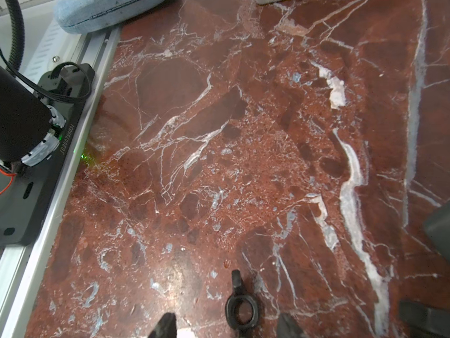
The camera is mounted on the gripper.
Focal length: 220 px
1. Which way, right or left in the camera view, would the big black bolt seen at (432, 336) need to slide to close the horizontal gap with the black wing nut seen at (241, 310)?
left
2. If this photo were flipped vertically, would the big black bolt seen at (432, 336) appear on the left or right side of the gripper?
right
